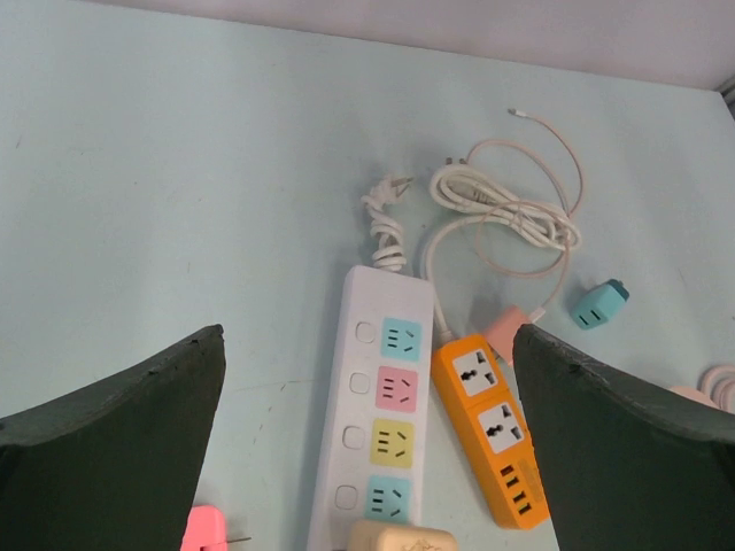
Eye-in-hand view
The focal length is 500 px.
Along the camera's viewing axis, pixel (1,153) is 40.7 cm out.
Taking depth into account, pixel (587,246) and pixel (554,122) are 17.6 cm apart.
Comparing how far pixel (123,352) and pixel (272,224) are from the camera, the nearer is pixel (123,352).
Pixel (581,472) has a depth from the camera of 9.9 cm.
